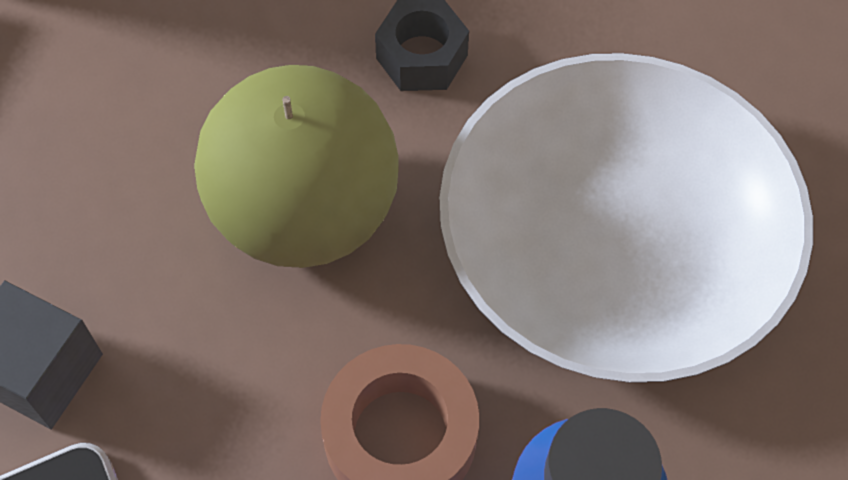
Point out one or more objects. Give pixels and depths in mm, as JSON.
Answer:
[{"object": "cube", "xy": [41, 355], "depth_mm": 409}, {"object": "bowl", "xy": [626, 217], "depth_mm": 465}]

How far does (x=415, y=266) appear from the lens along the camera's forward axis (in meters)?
0.460

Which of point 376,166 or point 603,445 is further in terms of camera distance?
point 376,166

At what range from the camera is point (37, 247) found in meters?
0.462

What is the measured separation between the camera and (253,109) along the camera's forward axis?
1.359 ft

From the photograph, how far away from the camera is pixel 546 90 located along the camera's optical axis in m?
0.470

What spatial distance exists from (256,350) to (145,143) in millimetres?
99

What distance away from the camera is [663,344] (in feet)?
1.430

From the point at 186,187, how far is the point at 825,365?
0.244 metres

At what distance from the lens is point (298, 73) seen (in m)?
0.425

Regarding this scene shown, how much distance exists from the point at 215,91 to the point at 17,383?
14.7 cm

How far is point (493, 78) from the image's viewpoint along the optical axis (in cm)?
49.8

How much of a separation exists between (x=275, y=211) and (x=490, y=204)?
8.9 cm

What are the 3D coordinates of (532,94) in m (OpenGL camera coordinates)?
(0.041, 0.055, -0.468)

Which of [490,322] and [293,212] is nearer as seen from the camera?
[293,212]

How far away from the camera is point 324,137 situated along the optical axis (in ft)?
1.344

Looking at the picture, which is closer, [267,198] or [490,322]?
[267,198]

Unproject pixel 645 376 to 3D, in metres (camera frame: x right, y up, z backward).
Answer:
(0.073, -0.045, -0.411)
